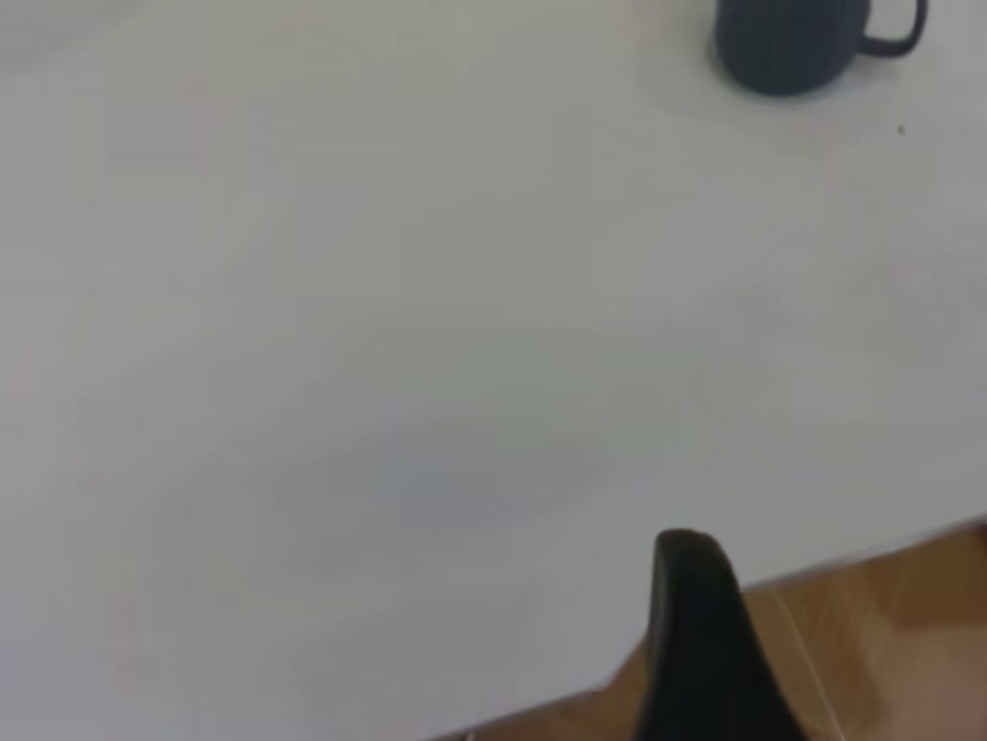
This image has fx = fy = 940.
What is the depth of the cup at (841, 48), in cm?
59.6
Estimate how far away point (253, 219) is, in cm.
58.6
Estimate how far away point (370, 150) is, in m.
0.61
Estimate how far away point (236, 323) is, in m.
0.55
